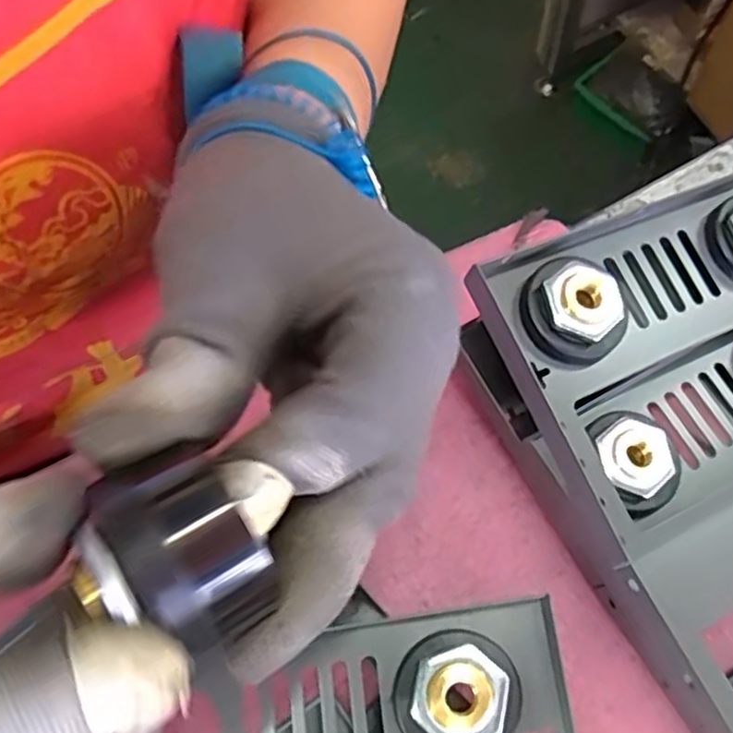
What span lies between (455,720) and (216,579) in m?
0.113

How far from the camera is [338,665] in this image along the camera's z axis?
223 mm

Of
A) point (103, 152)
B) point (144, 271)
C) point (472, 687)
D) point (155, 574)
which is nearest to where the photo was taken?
point (155, 574)

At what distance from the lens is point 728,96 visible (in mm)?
1077

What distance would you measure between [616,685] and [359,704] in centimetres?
9.7

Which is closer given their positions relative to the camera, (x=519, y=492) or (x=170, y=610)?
(x=170, y=610)

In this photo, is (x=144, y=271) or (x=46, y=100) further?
(x=144, y=271)

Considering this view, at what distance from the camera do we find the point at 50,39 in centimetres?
20.5

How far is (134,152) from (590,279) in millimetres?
153

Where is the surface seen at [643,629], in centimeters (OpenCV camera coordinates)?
(9.0, 8.5, 22.6)

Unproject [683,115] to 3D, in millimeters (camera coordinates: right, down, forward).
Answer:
(536, -423, 1208)

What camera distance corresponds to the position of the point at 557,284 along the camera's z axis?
24.4 cm

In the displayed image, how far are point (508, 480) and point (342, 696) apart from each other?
0.340 ft

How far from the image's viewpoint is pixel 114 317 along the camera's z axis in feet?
0.863

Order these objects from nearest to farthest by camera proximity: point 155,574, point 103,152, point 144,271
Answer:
point 155,574, point 103,152, point 144,271

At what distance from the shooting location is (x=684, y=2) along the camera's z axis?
1235 mm

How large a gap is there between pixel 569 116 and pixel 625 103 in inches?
4.50

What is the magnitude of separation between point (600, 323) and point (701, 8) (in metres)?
1.223

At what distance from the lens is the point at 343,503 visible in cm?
15.8

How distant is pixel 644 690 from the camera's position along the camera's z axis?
0.815 ft

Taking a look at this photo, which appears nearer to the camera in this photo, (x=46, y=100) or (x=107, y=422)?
(x=107, y=422)

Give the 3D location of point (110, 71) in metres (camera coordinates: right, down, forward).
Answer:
(-0.073, -0.084, 0.220)

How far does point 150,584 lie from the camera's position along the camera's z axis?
124mm
